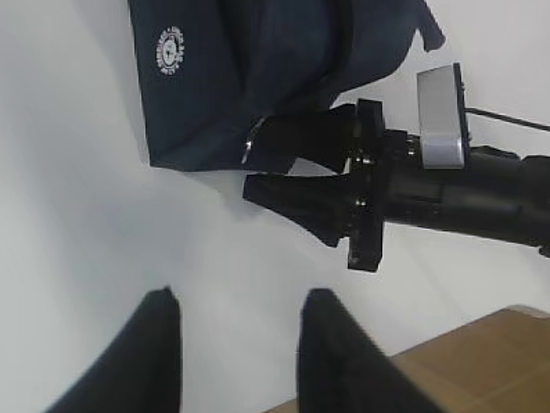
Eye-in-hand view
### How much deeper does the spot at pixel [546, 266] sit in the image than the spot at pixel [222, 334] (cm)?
17.1 centimeters

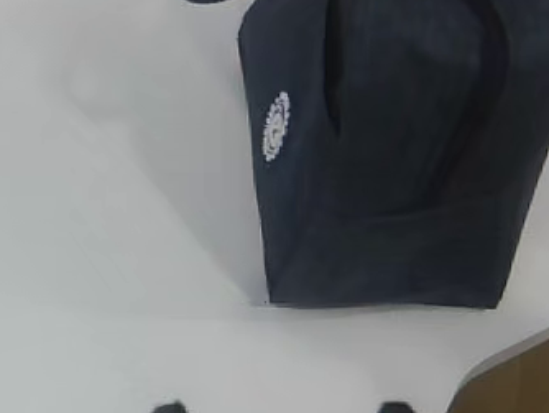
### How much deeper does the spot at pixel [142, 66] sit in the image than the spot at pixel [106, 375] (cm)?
13.6 centimeters

